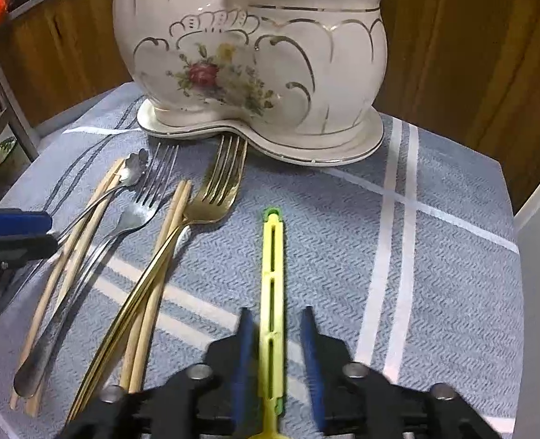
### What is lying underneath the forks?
The forks are lying over wooden chopsticks on a grey-blue cloth.

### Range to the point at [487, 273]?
5.3 in

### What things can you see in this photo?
There are forks, a spoon, wooden chopsticks, a thin yellow-green stick, a pale ceramic piece, a striped cloth and part of a dark gripper.

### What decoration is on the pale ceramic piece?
It has a painted floral design with a reddish flower and green leaves, along with raised scrollwork.

